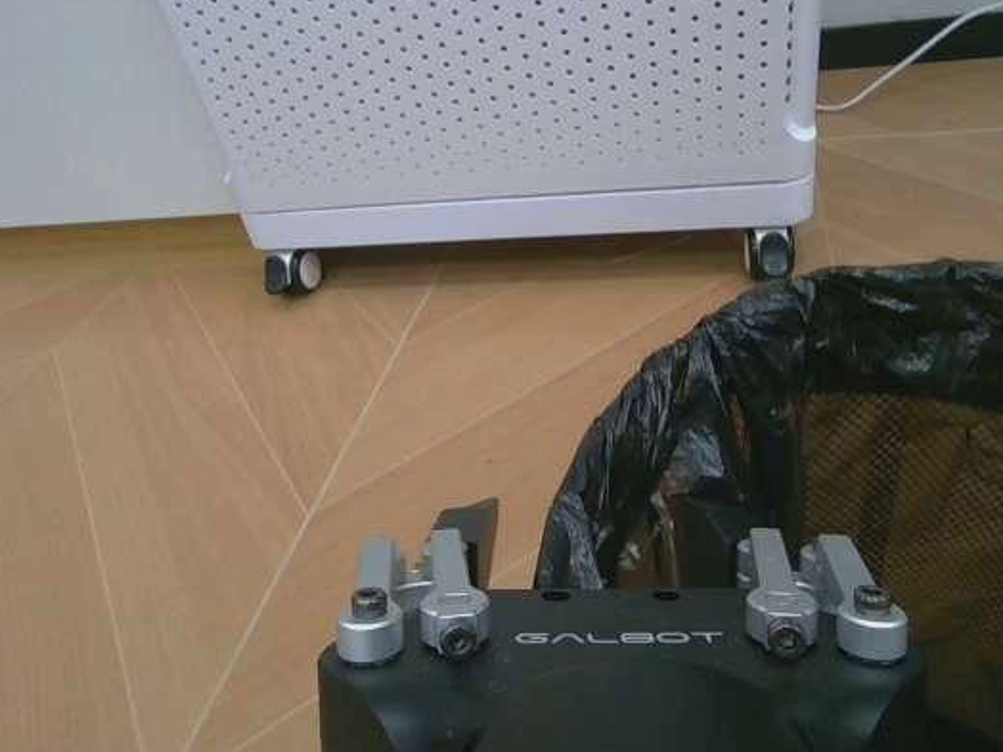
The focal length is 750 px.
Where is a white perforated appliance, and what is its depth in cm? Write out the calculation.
Location: (431, 62)
Edge pixels: (200, 86), (814, 86)
Apparent span = 814 − 200 = 614 px
Physical span ≈ 53.3 cm
Depth = focal length × physical span ÷ apparent span = 750 × 53.3 ÷ 614 = 65.1 cm
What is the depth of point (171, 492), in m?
0.594
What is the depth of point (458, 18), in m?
0.599
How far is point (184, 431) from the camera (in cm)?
65.0
